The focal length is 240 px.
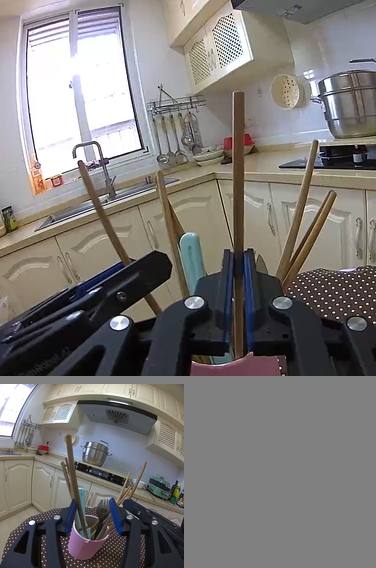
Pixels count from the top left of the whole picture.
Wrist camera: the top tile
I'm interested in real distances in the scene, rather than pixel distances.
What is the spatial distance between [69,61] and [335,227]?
1982 millimetres

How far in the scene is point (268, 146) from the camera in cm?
163.0

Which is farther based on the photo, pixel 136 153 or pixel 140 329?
pixel 136 153

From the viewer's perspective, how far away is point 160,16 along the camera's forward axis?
1613 millimetres

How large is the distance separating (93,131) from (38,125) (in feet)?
1.48

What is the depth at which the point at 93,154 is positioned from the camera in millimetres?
1597

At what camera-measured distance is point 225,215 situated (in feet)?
4.18

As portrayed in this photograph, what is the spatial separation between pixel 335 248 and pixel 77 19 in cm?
225.6

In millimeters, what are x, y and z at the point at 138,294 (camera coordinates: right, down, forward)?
(-28, 53, 114)

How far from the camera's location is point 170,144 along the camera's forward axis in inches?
68.53

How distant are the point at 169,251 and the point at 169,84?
1215 mm

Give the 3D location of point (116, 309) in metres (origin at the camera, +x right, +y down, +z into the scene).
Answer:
(-0.037, 0.056, 0.101)

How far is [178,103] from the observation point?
5.672 ft

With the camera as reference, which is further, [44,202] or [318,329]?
[44,202]

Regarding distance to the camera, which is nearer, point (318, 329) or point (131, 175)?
point (318, 329)

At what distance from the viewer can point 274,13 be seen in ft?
2.98

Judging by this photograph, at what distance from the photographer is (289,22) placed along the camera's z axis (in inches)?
43.15

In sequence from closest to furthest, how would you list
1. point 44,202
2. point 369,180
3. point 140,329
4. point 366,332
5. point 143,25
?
point 366,332 → point 140,329 → point 369,180 → point 44,202 → point 143,25

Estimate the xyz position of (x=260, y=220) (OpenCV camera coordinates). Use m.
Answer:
(0.314, 0.141, 1.005)

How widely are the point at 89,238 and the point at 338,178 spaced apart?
1.01 m

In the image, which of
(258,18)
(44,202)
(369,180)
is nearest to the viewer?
(369,180)

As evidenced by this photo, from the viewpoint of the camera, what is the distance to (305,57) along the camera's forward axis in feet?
3.62

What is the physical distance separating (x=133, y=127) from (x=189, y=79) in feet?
1.83
